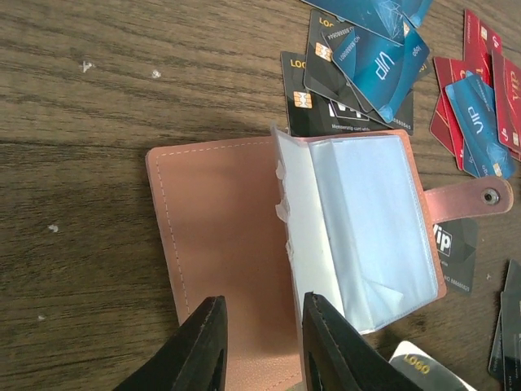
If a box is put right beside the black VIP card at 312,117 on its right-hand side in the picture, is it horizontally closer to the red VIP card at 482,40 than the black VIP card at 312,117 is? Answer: yes
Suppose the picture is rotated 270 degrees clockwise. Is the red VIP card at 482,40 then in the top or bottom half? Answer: top
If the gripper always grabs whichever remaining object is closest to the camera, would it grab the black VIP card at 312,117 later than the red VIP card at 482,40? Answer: no
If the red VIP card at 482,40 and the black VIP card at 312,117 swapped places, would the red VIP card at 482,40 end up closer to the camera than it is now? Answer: yes
